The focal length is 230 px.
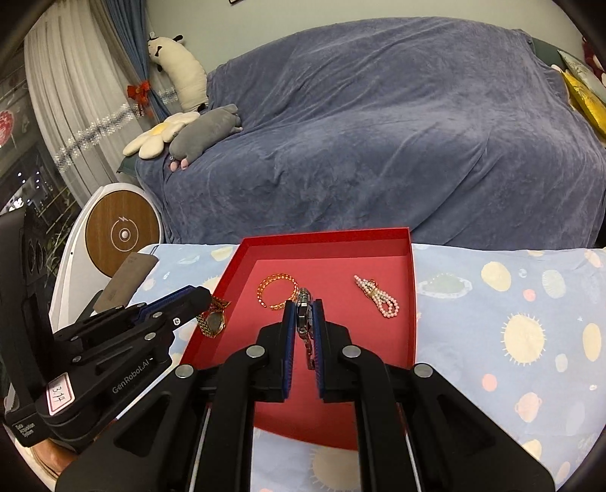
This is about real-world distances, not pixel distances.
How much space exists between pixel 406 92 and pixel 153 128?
1.376m

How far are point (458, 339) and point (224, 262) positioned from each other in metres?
0.375

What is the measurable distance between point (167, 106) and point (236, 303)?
178.5cm

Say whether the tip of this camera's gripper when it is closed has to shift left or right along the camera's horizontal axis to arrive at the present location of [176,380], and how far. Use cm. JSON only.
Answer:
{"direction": "left", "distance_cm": 4.3}

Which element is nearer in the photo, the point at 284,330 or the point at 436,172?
the point at 284,330

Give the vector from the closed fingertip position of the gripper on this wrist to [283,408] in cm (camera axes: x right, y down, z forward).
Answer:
(-2.1, 13.2, 6.9)

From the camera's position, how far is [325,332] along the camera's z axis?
0.307ft

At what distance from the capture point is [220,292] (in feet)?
0.961

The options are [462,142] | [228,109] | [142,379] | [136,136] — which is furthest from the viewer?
[136,136]

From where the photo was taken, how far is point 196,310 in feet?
0.476

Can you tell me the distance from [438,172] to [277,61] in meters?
1.064

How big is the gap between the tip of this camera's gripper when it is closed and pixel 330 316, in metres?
0.147

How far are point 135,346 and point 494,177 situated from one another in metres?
0.803

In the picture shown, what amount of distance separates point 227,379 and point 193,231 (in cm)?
116.4

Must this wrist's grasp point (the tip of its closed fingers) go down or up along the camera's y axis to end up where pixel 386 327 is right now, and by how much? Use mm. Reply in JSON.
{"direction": "down", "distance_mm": 53}

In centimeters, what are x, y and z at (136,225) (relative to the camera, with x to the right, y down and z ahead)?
(-84.6, -10.2, 96.7)

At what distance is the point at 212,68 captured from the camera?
4.059 feet

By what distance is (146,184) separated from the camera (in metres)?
1.016

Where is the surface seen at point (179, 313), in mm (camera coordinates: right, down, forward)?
(-78, 43, 129)

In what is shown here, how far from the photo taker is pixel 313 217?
813 millimetres

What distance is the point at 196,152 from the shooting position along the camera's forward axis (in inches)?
38.74

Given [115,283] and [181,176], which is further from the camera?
[181,176]

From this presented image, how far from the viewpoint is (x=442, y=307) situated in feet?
0.730

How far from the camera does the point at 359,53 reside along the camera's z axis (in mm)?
756

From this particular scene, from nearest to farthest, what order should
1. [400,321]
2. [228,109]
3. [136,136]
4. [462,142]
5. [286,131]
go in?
[400,321]
[462,142]
[286,131]
[228,109]
[136,136]

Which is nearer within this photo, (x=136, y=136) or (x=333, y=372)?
(x=333, y=372)

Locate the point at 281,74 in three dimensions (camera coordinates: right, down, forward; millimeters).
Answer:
(-115, -920, 1001)
